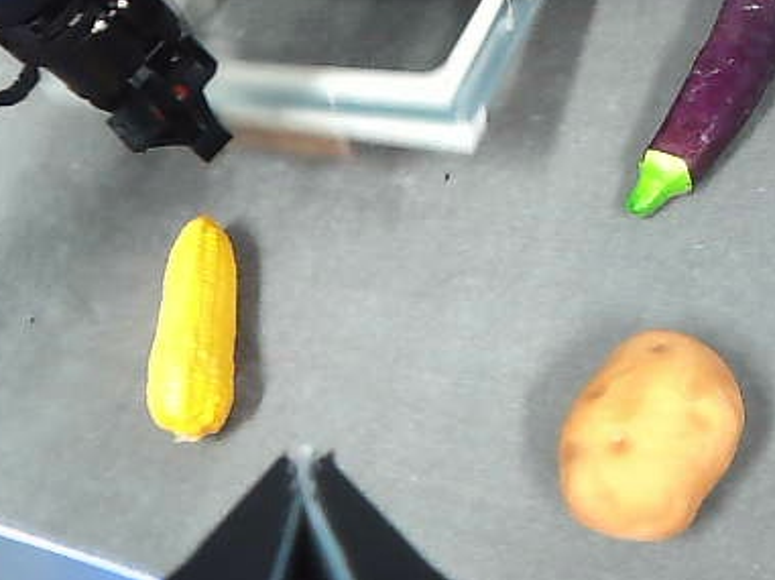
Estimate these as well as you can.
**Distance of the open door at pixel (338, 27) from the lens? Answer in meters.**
0.608 m

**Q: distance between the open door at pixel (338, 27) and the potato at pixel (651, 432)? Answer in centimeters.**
35.7 cm

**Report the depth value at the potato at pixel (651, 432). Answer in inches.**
14.3 in

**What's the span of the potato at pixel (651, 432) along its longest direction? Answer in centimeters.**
9.0 cm

